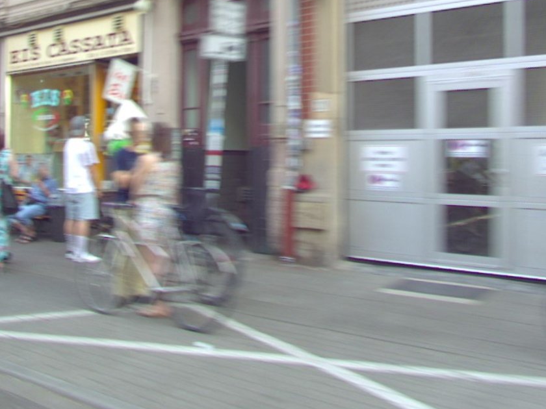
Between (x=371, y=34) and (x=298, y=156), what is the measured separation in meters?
1.61

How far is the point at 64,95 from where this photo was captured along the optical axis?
1030cm

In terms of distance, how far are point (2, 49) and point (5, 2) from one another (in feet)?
2.74

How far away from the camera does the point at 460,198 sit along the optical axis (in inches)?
275

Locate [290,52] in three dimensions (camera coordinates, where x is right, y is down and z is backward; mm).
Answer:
(213, -1783, -7740)

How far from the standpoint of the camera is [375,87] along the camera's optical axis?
875cm

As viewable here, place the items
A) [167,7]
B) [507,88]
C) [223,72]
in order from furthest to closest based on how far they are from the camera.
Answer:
[223,72] → [167,7] → [507,88]

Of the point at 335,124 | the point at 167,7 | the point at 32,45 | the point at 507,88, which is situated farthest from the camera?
the point at 32,45

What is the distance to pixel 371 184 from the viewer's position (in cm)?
753

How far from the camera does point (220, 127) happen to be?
1002 cm

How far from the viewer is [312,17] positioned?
7.56 metres

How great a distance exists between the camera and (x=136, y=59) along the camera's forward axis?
9789mm

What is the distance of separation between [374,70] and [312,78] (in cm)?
72

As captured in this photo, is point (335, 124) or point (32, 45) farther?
point (32, 45)

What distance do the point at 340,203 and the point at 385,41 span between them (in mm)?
2666

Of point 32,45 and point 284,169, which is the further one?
point 32,45

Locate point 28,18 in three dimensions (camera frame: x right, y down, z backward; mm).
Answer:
(-4280, -3151, -10845)

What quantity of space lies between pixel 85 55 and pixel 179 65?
6.13ft

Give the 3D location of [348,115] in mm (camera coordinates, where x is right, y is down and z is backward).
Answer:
(890, -1025, -7648)

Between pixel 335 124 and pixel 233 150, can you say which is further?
pixel 233 150

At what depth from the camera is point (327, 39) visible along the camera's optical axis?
7.46m

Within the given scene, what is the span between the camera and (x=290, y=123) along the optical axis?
25.5ft

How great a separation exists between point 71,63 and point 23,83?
1.91 m
